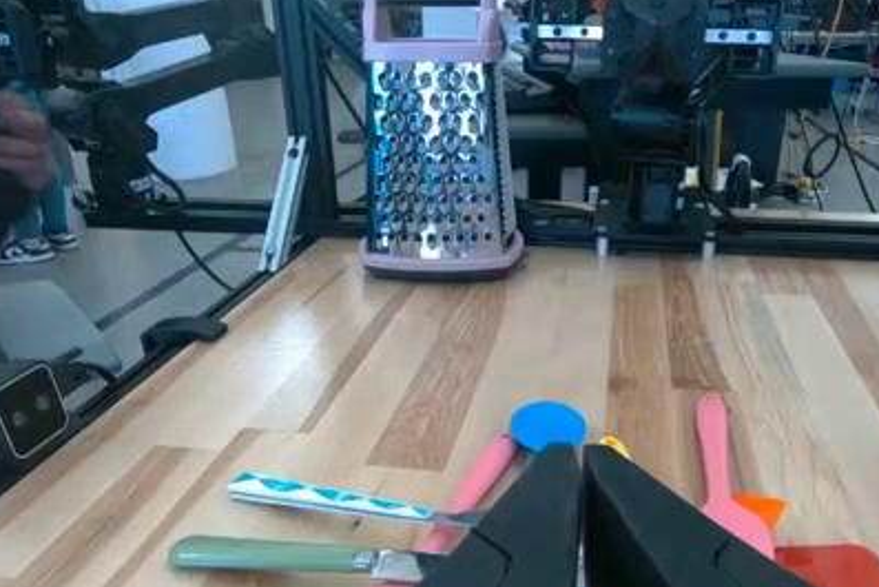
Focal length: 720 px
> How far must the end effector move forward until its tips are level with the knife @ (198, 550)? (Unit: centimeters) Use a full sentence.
The knife @ (198, 550) lies ahead of the gripper tips, along the gripper axis, by 18.3 centimeters.
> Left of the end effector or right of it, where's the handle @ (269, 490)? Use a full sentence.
The handle @ (269, 490) lies to the gripper's left.
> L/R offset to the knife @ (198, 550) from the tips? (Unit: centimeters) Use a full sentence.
To line the gripper up with the knife @ (198, 550), it needs to move 15.8 centimeters left.
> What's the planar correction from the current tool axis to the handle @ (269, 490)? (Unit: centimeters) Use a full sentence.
To line the gripper up with the handle @ (269, 490) in its own frame, it should move 14.0 centimeters left and 14.1 centimeters down.
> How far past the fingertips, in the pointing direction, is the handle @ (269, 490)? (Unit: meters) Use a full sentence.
Along the tool axis, the handle @ (269, 490) sits beyond the tool tip by 0.229 meters.
